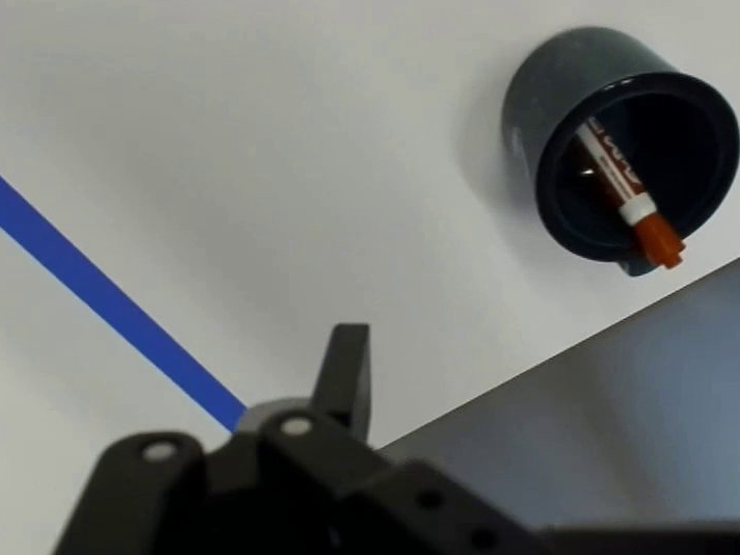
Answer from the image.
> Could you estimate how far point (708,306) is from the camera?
around 119.7cm
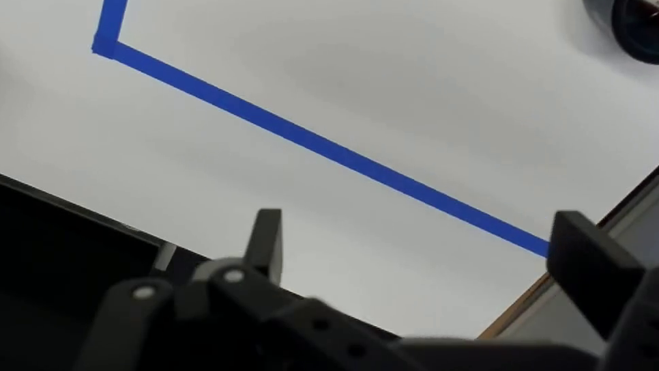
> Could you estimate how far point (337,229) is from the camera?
around 67.4cm
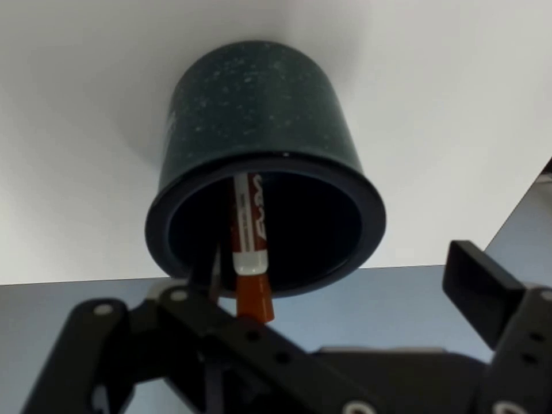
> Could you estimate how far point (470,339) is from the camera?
around 95.1cm
